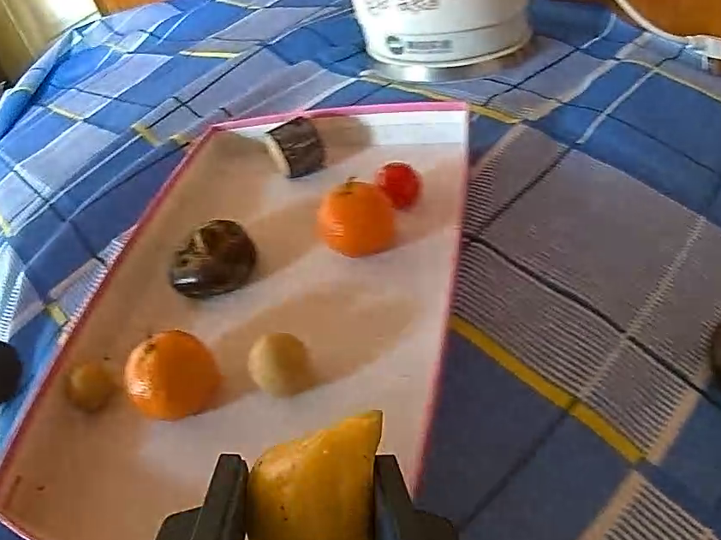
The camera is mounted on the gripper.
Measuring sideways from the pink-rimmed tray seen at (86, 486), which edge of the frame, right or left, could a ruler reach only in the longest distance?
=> right
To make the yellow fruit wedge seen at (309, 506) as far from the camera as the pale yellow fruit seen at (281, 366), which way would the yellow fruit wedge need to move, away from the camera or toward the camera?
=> away from the camera
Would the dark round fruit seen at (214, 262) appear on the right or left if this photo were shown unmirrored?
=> left
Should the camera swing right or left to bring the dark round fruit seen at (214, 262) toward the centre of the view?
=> left
